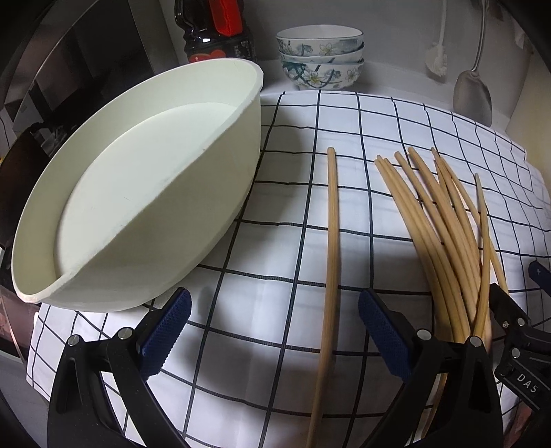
[request] i need the depth for point (180,365)
A. 0.049 m B. 0.024 m C. 0.101 m
[reply] C
[request] How distant is point (334,320) from point (180,365)?
A. 0.046 m B. 0.021 m C. 0.098 m D. 0.010 m
[reply] C
[request] Point (326,82) — depth?
A. 0.134 m B. 0.210 m
[reply] B
[request] Is distance camera to point (278,210) smaller than 0.062 m?
A. No B. Yes
[reply] A
[request] Find the depth of point (383,257).
A. 0.083 m B. 0.126 m C. 0.191 m D. 0.054 m
[reply] B
[request] Give an estimate of the distance between point (383,257) and point (278,210).
A. 0.057 m B. 0.040 m C. 0.081 m D. 0.114 m
[reply] C
[request] Along the camera's viewing axis, how much farther is point (311,93) than point (257,305)?
A. 0.098 m B. 0.063 m
[reply] A
